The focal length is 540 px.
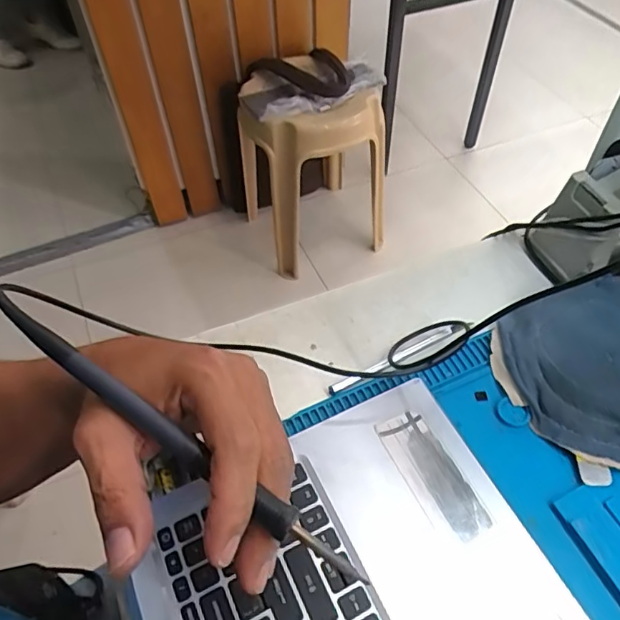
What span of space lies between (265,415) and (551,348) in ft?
0.806

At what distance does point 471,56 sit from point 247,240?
32.99 inches

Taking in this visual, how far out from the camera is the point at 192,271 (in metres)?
1.710

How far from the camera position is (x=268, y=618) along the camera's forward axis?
31.0 cm

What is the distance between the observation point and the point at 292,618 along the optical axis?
309 mm

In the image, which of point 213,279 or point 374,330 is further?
point 213,279

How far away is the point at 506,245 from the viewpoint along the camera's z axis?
19.46 inches

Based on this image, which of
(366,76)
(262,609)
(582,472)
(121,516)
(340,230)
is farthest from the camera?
(340,230)

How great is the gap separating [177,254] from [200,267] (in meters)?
0.079

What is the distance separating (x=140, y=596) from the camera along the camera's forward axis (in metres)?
0.323

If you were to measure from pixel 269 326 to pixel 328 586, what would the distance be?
0.211 metres

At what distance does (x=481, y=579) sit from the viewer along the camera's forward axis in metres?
0.315

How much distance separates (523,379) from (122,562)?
0.300 meters

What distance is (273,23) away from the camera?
43.18 inches

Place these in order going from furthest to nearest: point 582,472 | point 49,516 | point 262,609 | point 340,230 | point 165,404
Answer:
1. point 340,230
2. point 49,516
3. point 582,472
4. point 262,609
5. point 165,404

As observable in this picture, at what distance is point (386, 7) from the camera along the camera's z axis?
4.073ft

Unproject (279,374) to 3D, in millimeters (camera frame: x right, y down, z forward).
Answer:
(-23, 50, 418)

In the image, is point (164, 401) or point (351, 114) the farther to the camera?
point (351, 114)

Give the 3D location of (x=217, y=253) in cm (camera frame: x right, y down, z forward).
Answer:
(-28.7, -17.5, 168.4)

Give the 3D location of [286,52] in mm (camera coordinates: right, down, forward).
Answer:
(-53, -581, 1217)

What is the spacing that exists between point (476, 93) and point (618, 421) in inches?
57.40

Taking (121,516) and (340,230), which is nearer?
(121,516)

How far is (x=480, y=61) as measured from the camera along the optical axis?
60.16 inches
